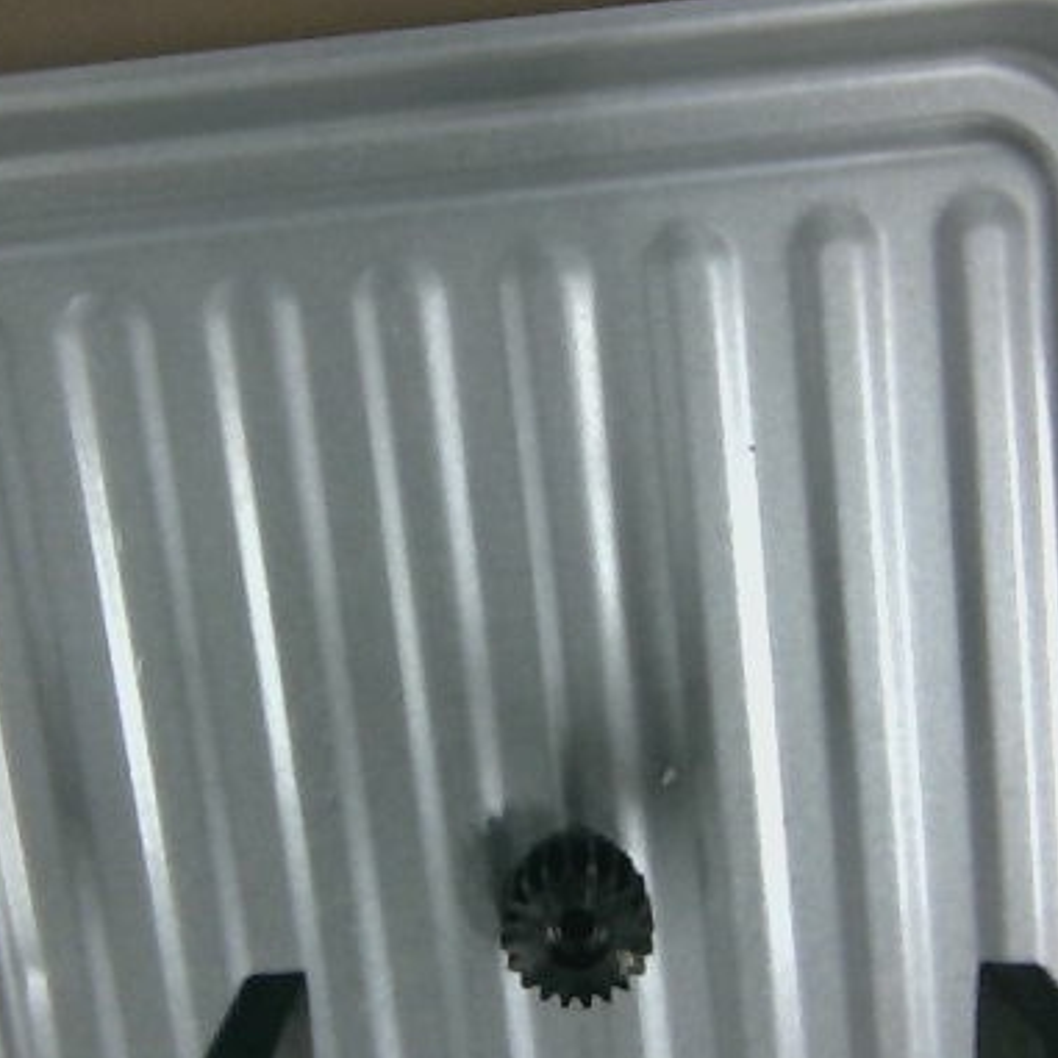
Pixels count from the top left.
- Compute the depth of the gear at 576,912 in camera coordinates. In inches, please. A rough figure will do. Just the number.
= 7
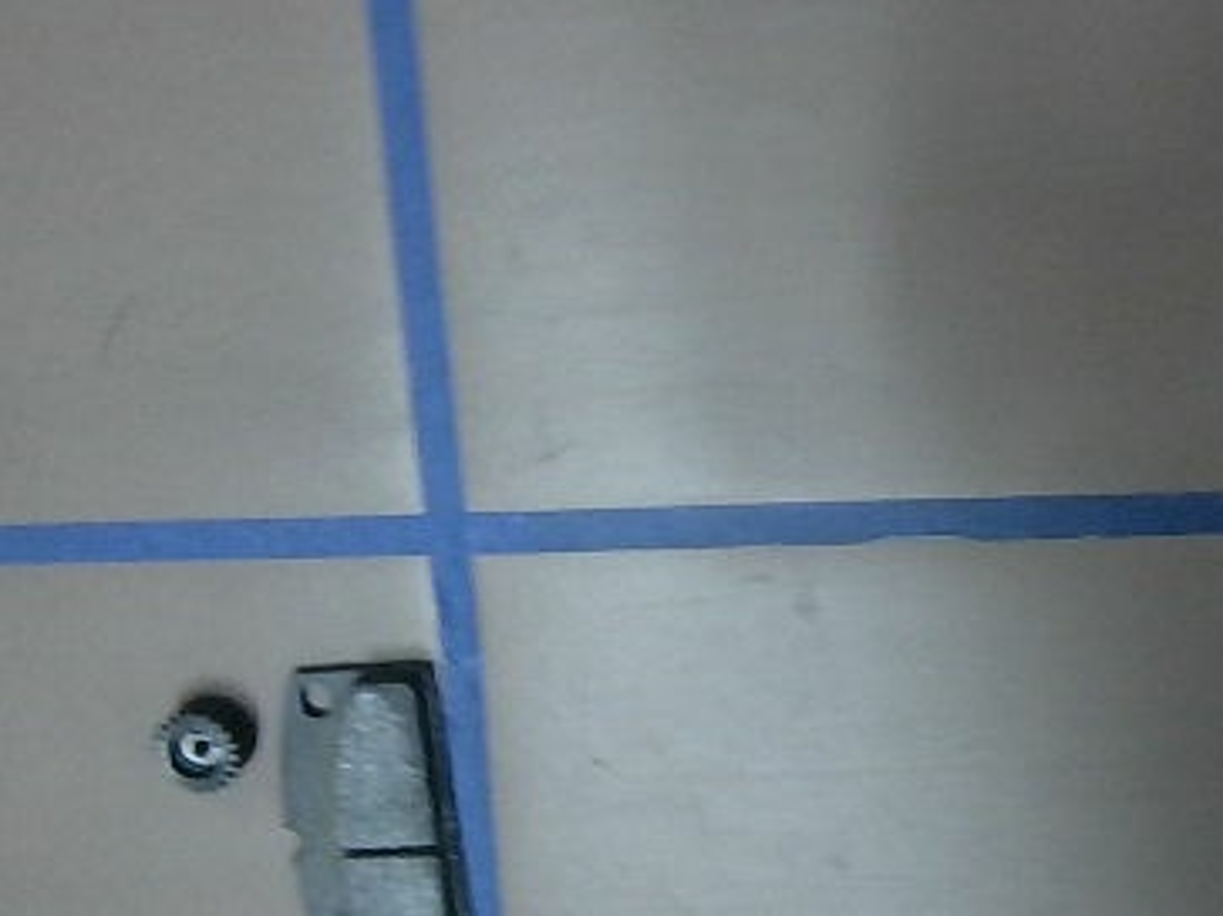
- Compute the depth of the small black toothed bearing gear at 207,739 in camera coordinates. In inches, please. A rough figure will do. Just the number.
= 14
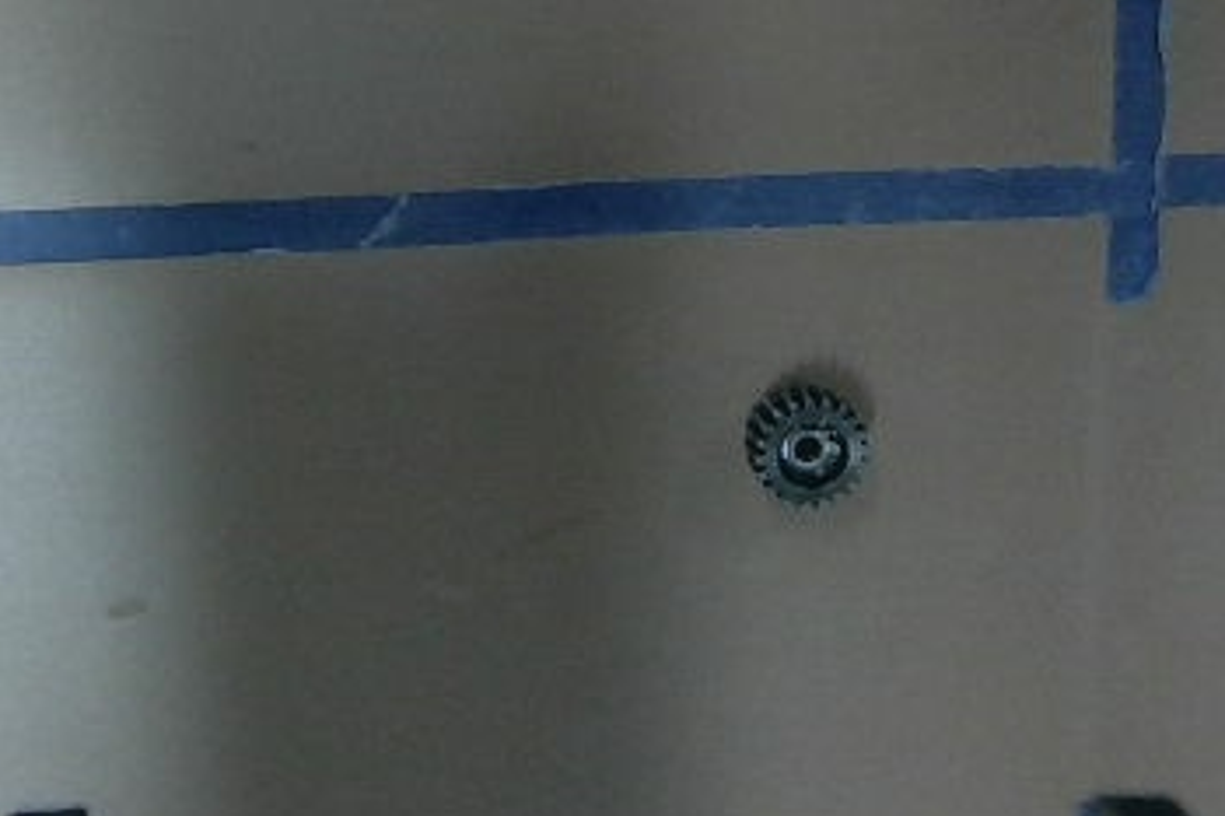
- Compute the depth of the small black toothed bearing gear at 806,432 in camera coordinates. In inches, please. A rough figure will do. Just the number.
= 12
